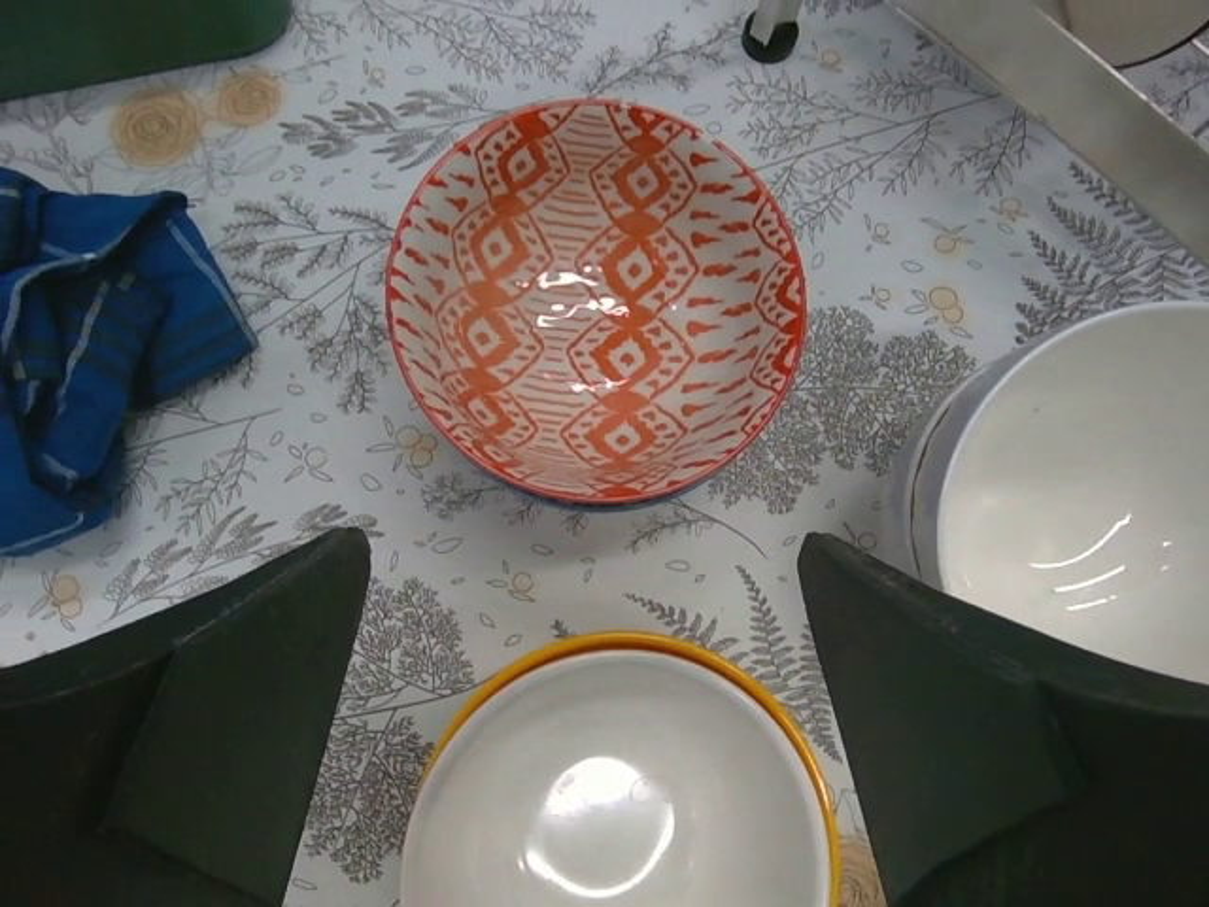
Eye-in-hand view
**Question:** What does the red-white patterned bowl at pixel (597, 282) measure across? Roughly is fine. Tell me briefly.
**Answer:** The red-white patterned bowl at pixel (597, 282) is approximately 12 centimetres in width.

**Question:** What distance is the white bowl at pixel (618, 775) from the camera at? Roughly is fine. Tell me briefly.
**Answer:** Looking through the camera, the white bowl at pixel (618, 775) is about 24 centimetres away.

